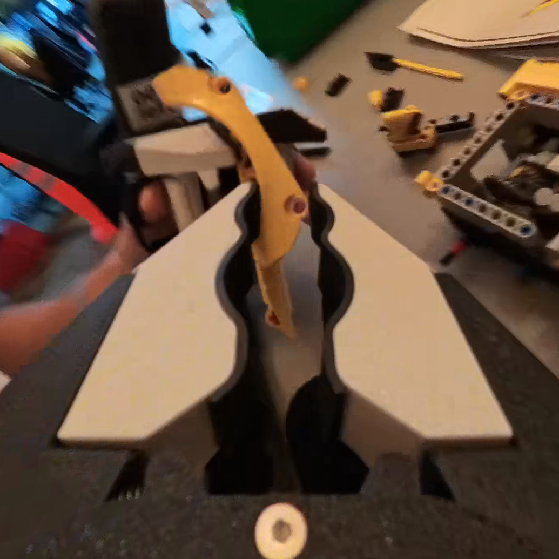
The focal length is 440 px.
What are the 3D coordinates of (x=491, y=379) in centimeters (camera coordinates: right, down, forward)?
(3.5, 1.6, 7.3)

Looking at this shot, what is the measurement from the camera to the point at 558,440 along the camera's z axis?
2.55 inches

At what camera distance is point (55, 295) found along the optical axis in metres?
2.626

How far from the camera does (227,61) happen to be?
667 mm

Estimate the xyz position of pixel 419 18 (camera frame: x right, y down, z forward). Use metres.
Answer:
(0.133, -0.249, 0.381)

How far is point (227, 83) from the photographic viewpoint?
0.457 feet

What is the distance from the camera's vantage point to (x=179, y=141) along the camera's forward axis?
16.9cm

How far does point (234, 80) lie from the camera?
60.3cm

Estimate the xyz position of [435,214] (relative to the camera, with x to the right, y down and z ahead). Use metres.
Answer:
(0.098, -0.043, 0.266)

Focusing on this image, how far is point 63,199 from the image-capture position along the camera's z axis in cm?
236.7

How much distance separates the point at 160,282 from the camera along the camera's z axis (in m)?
0.093

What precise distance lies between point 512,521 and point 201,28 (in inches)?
38.84

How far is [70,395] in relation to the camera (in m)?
0.073
